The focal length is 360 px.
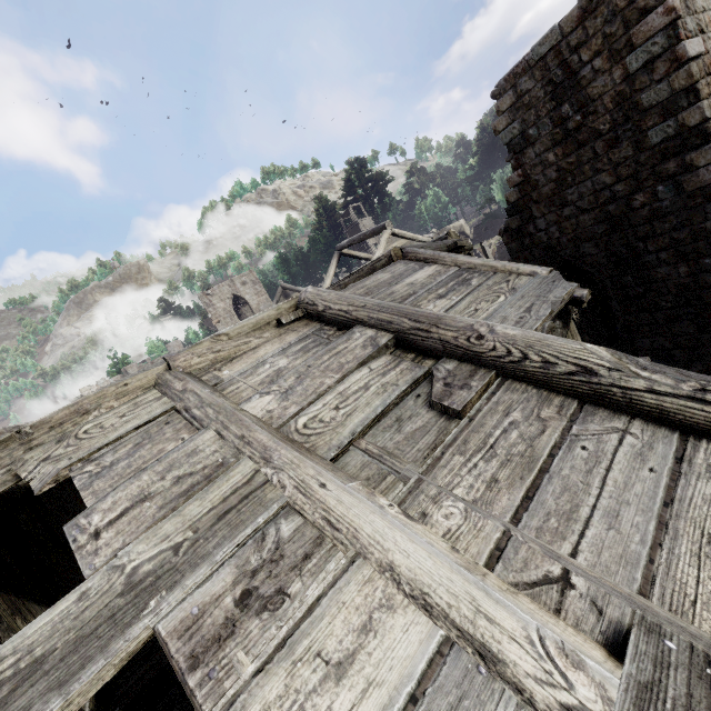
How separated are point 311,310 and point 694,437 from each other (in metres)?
3.94

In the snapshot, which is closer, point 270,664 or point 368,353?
point 270,664

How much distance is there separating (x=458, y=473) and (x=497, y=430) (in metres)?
0.53

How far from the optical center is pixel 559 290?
462 cm

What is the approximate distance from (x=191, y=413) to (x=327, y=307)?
2105 millimetres

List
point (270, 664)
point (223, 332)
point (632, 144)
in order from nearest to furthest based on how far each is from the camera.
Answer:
1. point (270, 664)
2. point (223, 332)
3. point (632, 144)

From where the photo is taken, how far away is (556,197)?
1078 centimetres

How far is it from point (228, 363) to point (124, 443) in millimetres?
1322

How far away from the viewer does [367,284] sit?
223 inches

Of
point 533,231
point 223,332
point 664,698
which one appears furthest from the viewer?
point 533,231

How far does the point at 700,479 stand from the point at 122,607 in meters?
3.52

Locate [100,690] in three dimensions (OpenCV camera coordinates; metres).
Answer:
(-3.13, 4.11, 4.37)

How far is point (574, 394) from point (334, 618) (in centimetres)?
240

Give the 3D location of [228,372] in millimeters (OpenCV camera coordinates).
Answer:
(-1431, 194, 4000)

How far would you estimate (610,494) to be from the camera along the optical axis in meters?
2.18

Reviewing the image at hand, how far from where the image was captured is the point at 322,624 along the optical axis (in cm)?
182

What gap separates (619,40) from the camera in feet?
26.2

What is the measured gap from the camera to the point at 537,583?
184 centimetres

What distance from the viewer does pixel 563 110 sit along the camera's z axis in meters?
9.51

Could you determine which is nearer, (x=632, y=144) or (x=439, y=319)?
(x=439, y=319)

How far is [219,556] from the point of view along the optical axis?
2209 mm

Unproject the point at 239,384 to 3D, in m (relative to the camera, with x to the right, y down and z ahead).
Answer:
(-1.23, 0.31, 3.77)
